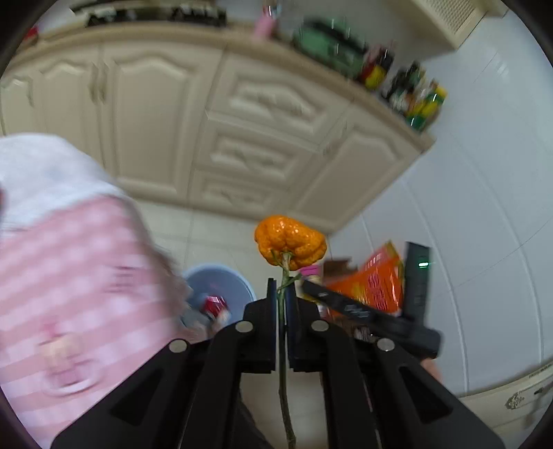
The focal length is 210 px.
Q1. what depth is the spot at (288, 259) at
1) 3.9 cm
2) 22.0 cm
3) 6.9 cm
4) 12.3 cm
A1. 4

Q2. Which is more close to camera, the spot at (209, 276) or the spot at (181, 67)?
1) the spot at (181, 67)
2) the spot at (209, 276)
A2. 1

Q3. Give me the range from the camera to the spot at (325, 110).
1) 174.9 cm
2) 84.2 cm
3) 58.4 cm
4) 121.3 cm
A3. 3

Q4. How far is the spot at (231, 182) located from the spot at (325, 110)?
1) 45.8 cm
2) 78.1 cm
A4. 1

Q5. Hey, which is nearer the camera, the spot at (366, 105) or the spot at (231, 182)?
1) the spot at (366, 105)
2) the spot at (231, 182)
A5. 1

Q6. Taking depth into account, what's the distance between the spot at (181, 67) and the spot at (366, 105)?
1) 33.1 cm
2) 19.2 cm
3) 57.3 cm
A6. 3

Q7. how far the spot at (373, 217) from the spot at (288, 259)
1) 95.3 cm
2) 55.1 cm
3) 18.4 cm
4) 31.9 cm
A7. 1

